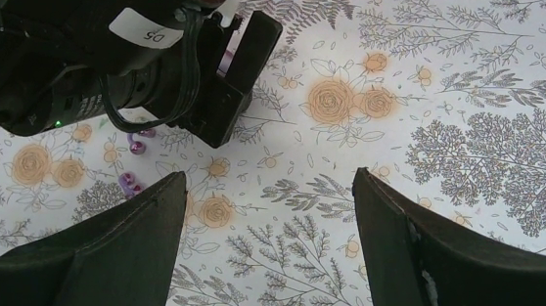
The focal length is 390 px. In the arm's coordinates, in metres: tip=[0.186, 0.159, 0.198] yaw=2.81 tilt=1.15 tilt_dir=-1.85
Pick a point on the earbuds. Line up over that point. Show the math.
Earbuds: pixel (128, 184)
Going straight down, the gripper lands at: (299, 212)
Offset right in the picture ≈ -0.153 m
Offset up in the picture ≈ 0.026 m
Picture right, in the arm's axes = (cos(yaw), sin(yaw)) = (cos(2.81), sin(2.81)) = (-0.946, 0.326)
Picture up, in the arm's axes = (-sin(yaw), cos(yaw)) = (-0.326, -0.946)
Move = offset right × picture right + offset up × picture up = -0.153 × (-0.946, 0.326) + 0.026 × (-0.326, -0.946) = (0.136, -0.074) m
Goal = tip + move = (0.186, 0.159) + (0.136, -0.074) = (0.322, 0.085) m
Distance to move = √(0.136² + (-0.074)²) = 0.155 m
Lined up before moving (within 0.02 m)? 0.155 ≥ 0.02, so no
